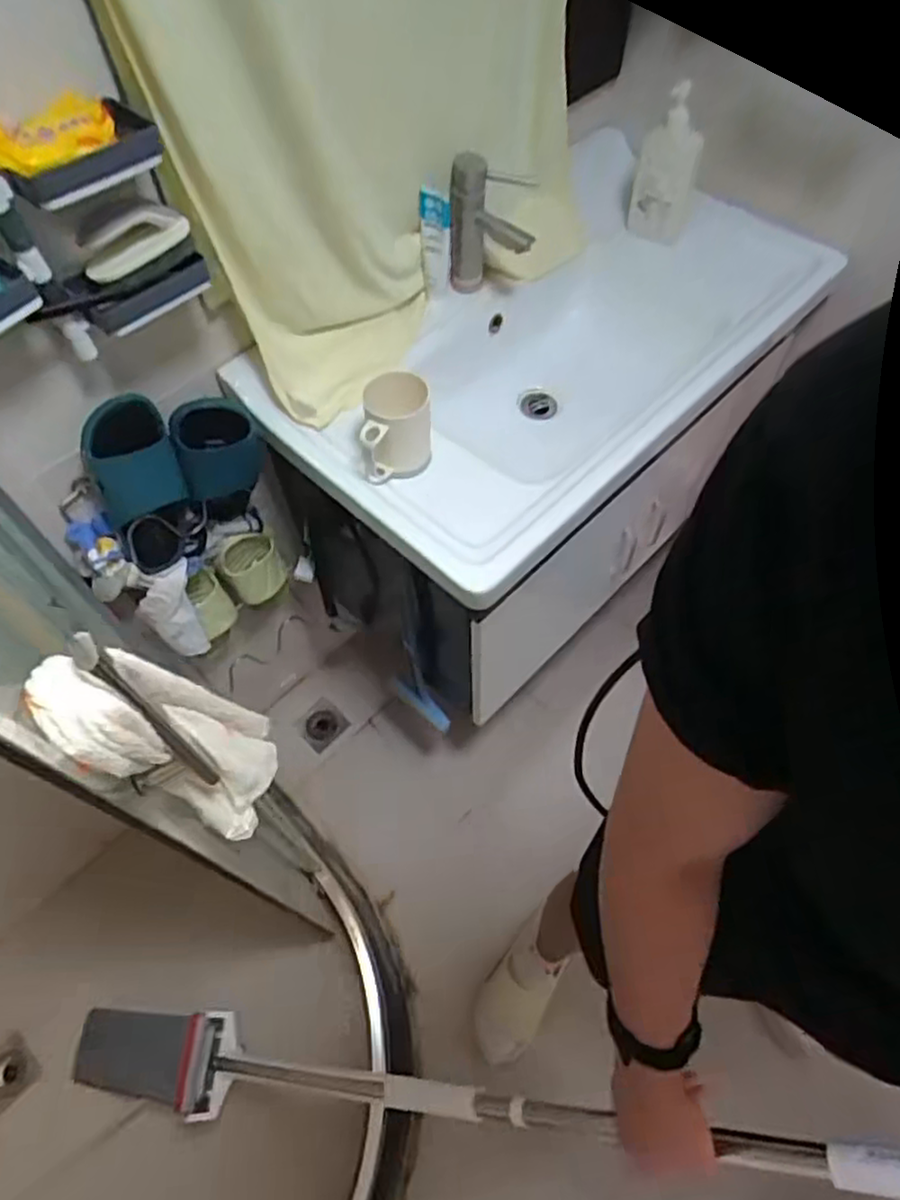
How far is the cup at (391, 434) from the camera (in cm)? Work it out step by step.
Opposite edges: (394, 371), (394, 479)
Real size ≈ 13.1 cm
Size in pixels = 479 - 371 = 108 px
Focal length ≈ 700 px
Depth = focal length * real size / size in pixels = 700 * 13.1 / 108 = 84.9 cm
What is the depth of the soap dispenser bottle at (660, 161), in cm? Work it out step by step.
Opposite edges: (687, 79), (650, 239)
Real size ≈ 23.3 cm
Size in pixels = sqrt((687 - 650)^2 + (239 - 79)^2) = 164 px
Depth = focal length * real size / size in pixels = 700 * 23.3 / 164 = 99.5 cm
